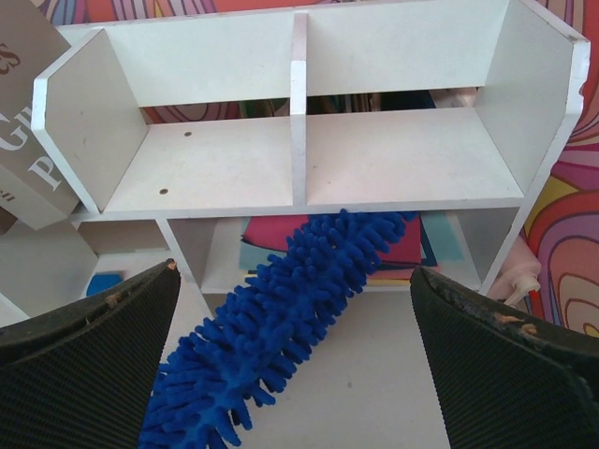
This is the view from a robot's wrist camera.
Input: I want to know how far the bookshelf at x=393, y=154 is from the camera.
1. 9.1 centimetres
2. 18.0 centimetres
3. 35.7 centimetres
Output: 3
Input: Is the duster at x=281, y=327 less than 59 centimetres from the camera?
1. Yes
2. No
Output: 1
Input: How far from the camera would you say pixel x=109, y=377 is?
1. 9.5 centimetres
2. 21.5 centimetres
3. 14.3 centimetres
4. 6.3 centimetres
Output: 1
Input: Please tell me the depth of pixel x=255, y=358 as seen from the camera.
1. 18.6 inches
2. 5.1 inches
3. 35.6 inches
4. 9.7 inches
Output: 4
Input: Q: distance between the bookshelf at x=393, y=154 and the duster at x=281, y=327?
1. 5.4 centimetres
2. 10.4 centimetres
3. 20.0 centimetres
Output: 3
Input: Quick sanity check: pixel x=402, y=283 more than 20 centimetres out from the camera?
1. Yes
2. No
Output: 1
